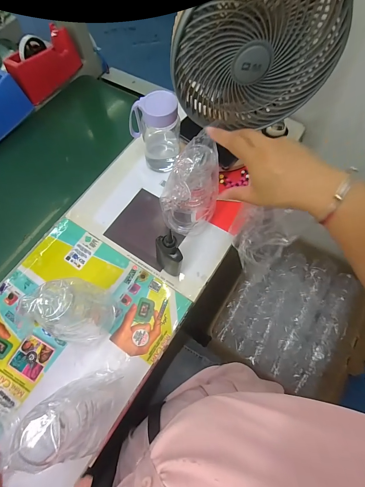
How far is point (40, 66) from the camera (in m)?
0.632
